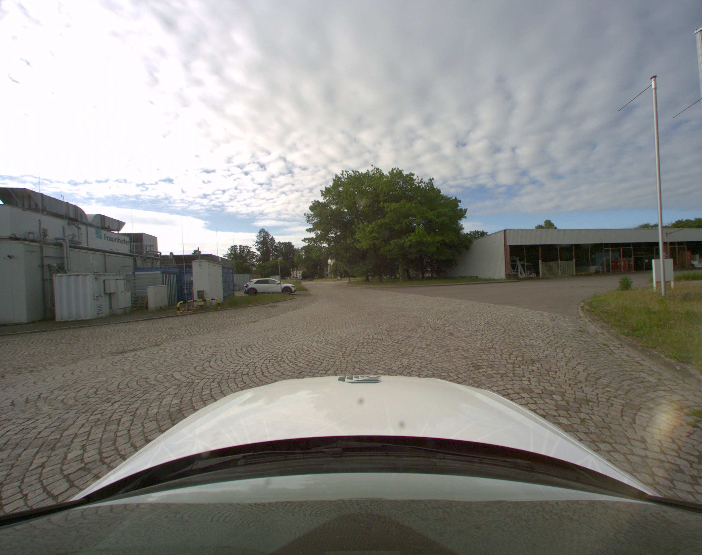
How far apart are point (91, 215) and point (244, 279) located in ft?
79.4

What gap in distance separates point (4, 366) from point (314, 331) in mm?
6839

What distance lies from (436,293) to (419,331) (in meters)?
11.1

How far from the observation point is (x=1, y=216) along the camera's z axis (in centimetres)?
1108

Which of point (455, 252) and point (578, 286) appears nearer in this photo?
point (578, 286)

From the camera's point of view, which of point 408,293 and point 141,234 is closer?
point 408,293

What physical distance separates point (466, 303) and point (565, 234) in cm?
2862

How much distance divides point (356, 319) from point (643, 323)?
7038mm

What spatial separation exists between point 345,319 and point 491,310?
16.7 feet

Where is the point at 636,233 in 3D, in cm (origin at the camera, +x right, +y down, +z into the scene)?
(3629, -545, 3396)

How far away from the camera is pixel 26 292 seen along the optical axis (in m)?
11.2

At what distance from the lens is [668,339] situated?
15.3 ft

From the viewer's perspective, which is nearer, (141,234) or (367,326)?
(367,326)

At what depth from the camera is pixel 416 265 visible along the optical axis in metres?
37.3

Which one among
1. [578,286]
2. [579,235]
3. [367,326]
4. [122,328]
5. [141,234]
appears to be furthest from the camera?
[579,235]

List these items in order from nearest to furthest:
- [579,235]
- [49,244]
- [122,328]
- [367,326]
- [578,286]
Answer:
[367,326]
[122,328]
[49,244]
[578,286]
[579,235]

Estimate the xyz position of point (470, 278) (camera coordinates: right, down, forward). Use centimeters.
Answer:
(1366, 36, 3133)

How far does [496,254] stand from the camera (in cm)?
3064

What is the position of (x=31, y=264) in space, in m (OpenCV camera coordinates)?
(-14.12, -0.49, 11.43)

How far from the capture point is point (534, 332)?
611cm

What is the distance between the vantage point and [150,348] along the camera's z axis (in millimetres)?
7014

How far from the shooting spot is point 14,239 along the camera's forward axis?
36.7 feet

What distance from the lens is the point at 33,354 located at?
22.5 ft
